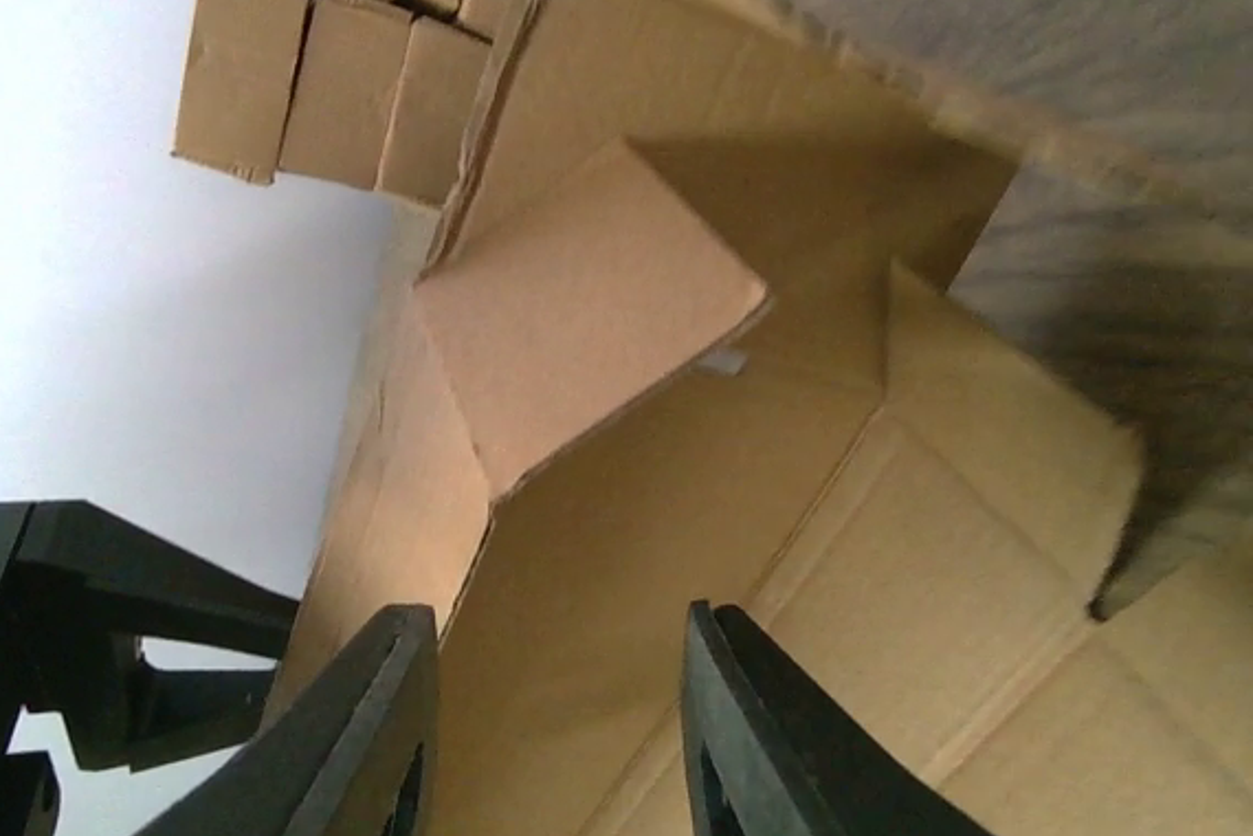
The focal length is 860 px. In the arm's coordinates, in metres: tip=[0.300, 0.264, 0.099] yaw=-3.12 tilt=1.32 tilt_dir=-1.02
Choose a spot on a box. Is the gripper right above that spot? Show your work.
Box: at (249, 20)
Where the gripper would land: (1080, 713)
Error right in the image ≈ -0.223 m
Error up in the image ≈ 0.334 m
Image right, in the arm's axes = (cos(yaw), sin(yaw)) = (cos(-3.12), sin(-3.12)) = (-1.000, -0.022)
Image up, in the arm's axes = (-sin(yaw), cos(yaw)) = (0.022, -1.000)
Move = error right · image right + error up · image up = -0.223 · (-1.000, -0.022) + 0.334 · (0.022, -1.000) = (0.230, -0.329) m
Target = tip + move = (0.300, 0.264) + (0.230, -0.329) = (0.530, -0.065) m
Distance to move = √(0.230² + (-0.329)²) = 0.401 m
Lined up (within 0.02 m)? 0.401 ≥ 0.02, so no
